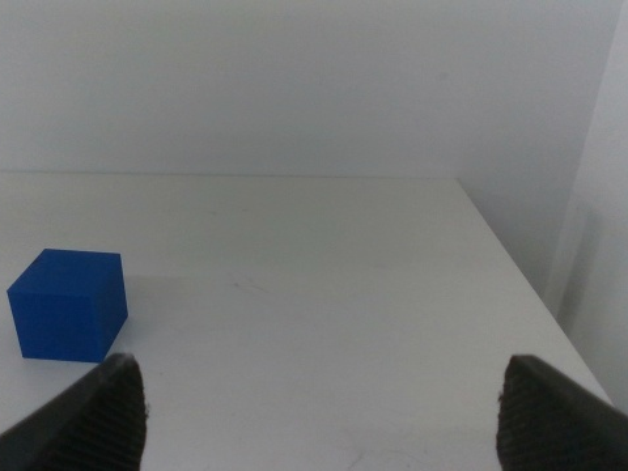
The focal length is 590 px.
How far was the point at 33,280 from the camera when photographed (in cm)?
35.3

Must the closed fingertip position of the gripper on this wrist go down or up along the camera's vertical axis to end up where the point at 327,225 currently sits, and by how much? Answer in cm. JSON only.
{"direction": "up", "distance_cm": 4.2}

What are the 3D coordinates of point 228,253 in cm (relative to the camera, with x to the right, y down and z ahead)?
(-7.2, 1.5, 49.3)

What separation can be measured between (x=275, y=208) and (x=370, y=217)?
0.304ft

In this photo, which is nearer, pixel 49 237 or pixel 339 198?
pixel 49 237

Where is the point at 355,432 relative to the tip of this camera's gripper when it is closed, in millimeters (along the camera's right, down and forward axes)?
(21, 74, 204)

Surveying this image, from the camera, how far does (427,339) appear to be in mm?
401

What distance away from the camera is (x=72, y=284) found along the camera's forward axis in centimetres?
35.1

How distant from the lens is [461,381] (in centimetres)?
36.6

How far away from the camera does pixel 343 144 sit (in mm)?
638

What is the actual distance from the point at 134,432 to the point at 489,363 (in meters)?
0.313

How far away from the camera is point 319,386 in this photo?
35.4 cm

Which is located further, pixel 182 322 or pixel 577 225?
pixel 577 225

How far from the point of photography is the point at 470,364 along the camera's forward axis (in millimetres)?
381

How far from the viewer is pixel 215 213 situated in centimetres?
56.0

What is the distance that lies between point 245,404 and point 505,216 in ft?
1.494

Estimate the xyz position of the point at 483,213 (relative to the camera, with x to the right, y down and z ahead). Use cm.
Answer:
(19.4, -2.5, 68.9)

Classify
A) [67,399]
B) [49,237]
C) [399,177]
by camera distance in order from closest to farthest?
[67,399], [49,237], [399,177]

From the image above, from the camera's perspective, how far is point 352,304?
434 millimetres

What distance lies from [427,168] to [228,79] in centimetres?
23.5

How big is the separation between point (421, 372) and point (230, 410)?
0.121 metres

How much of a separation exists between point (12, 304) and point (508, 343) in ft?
1.035

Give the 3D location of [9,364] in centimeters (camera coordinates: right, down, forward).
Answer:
(-18.7, 7.9, 35.6)

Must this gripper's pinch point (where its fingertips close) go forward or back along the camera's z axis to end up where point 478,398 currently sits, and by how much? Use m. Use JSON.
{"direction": "forward", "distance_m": 0.235}

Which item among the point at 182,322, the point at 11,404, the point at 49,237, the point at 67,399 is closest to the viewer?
the point at 67,399

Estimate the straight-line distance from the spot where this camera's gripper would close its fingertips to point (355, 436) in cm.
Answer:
21.7

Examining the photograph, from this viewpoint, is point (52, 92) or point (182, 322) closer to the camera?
point (182, 322)
